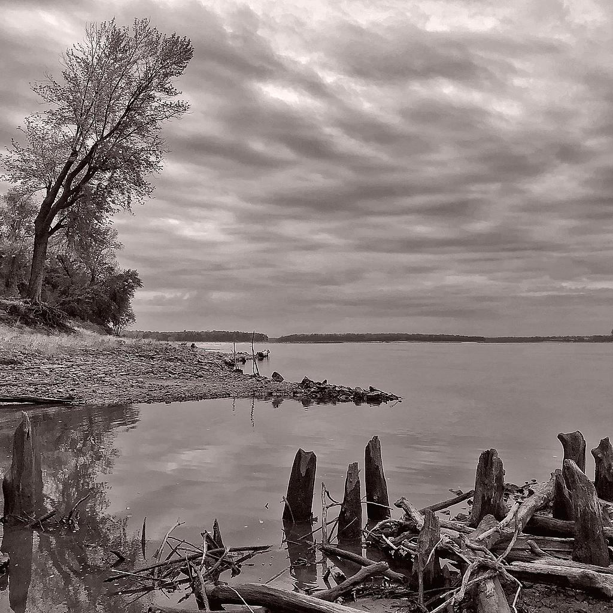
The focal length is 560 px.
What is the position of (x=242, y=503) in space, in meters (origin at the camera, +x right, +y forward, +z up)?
(-1.25, 10.97, -3.83)

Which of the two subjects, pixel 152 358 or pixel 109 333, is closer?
pixel 152 358

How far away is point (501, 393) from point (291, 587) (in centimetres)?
3981

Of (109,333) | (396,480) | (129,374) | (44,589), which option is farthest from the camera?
(109,333)

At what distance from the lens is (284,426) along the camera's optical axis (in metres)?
21.6

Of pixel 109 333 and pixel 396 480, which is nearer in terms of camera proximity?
pixel 396 480

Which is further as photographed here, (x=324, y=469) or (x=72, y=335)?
(x=72, y=335)

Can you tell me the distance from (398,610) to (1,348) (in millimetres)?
25418

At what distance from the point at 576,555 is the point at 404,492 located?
675 cm

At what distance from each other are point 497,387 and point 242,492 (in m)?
41.4

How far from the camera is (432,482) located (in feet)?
44.0

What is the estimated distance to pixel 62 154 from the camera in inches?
1567

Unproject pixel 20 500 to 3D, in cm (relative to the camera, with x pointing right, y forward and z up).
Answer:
(-430, 845, -292)

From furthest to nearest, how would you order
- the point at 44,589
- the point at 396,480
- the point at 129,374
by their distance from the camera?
the point at 129,374, the point at 396,480, the point at 44,589

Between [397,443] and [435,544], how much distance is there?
14.3 m

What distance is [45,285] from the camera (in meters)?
63.2

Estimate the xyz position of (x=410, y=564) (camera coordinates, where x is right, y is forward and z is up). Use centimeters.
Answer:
(129, 696, -319)

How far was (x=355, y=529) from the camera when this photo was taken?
8.52 m

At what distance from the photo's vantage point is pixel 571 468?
6.11m

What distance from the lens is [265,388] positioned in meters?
31.7

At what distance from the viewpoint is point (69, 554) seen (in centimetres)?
755

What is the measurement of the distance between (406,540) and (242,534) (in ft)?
11.6

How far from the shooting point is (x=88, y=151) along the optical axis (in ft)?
128
